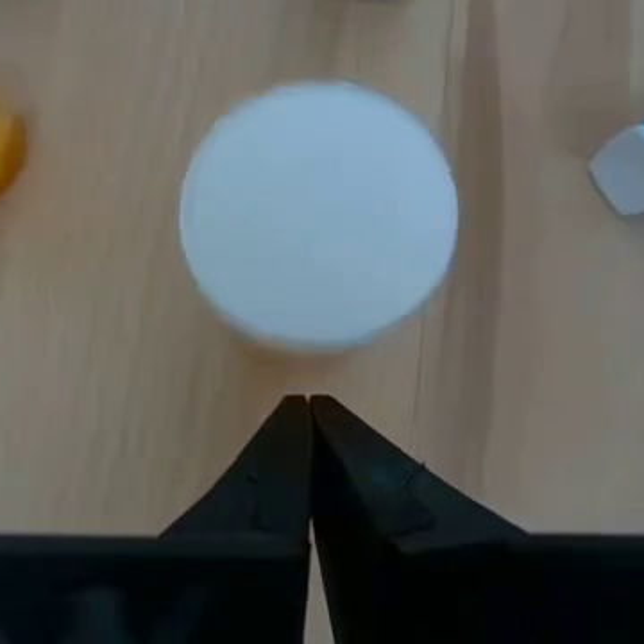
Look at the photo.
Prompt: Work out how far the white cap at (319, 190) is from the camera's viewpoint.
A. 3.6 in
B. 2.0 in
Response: A.

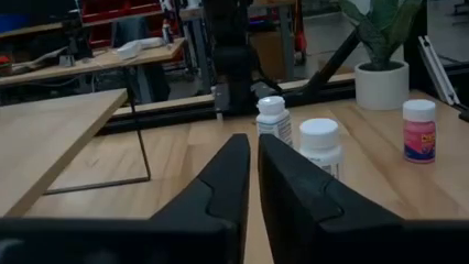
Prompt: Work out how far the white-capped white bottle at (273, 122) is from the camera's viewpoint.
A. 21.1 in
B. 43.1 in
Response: A.

